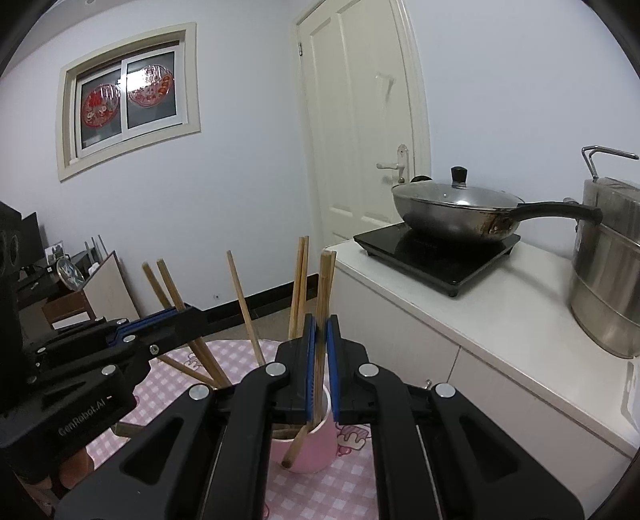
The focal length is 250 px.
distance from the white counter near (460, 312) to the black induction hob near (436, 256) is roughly 0.130 meters
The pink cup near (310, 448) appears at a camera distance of 0.171 meters.
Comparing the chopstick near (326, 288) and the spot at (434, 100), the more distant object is the spot at (434, 100).
